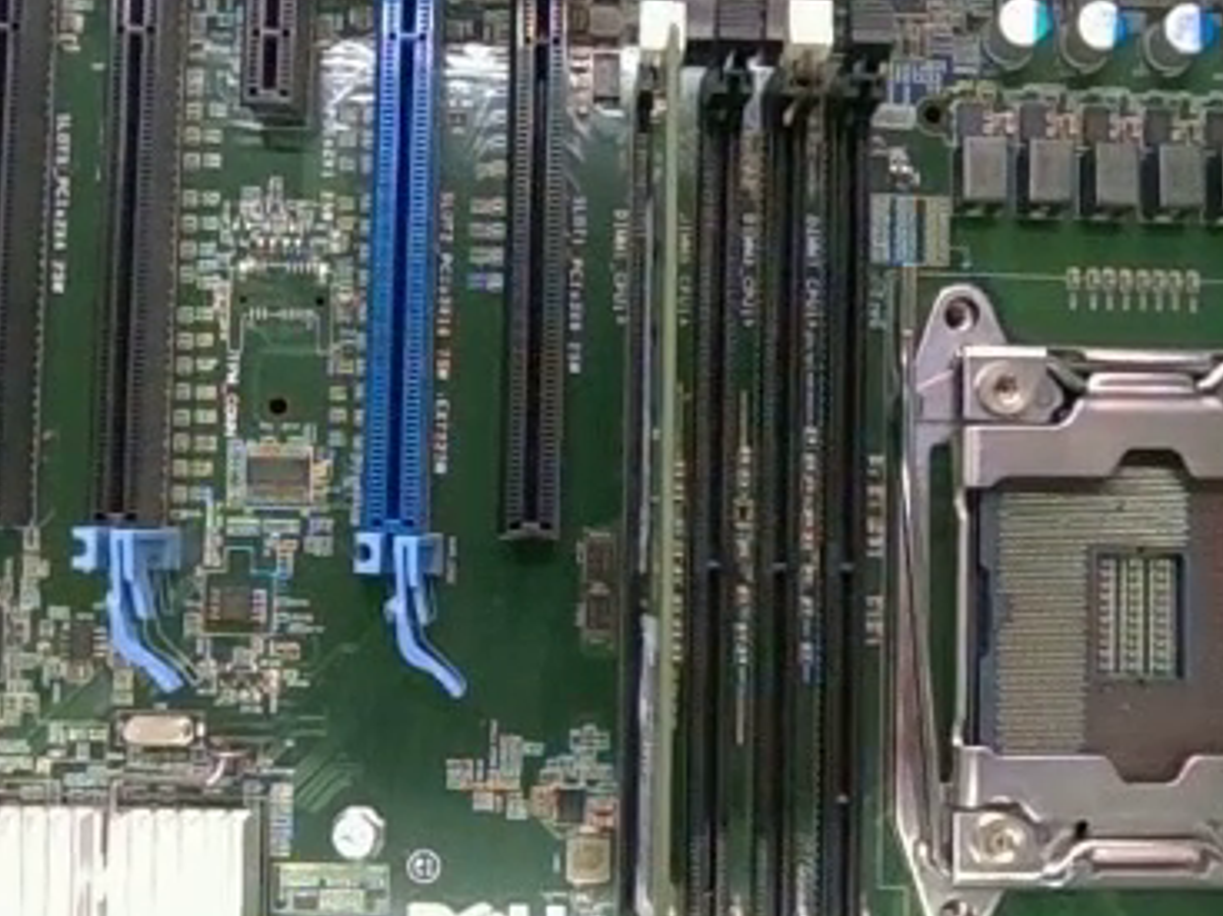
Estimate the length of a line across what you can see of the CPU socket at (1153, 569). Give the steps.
True span ≈ 8.4 cm
Opposite edges: (1151, 886), (1156, 350)
Span in the image = √((1156 - 1151)² + (886 - 350)²) = 536 px
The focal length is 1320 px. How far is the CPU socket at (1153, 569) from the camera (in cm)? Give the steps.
Depth = focal length × true span / span in the image = 1320 × 8.4 / 536 = 20.7 cm
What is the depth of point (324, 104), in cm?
20.8
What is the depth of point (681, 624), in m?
0.20
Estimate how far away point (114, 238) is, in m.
0.20
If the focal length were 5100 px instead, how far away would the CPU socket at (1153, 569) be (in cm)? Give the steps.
Depth = focal length × true span / span in the image = 5100 × 8.4 / 536 = 79.9 cm
